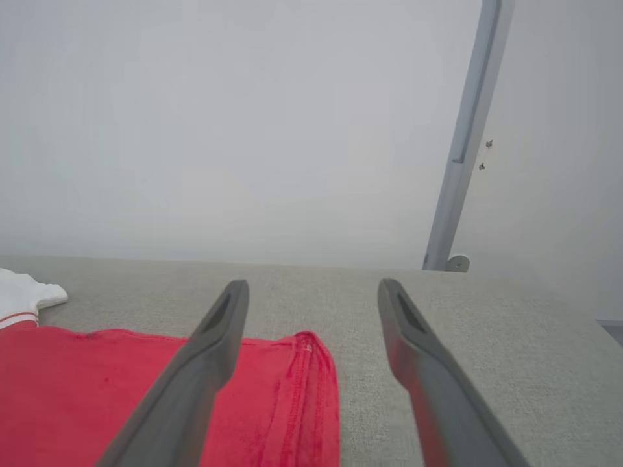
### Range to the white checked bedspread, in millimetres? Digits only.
not in view

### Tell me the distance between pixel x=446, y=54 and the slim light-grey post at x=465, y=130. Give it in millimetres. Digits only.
124

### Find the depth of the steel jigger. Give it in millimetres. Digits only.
not in the image

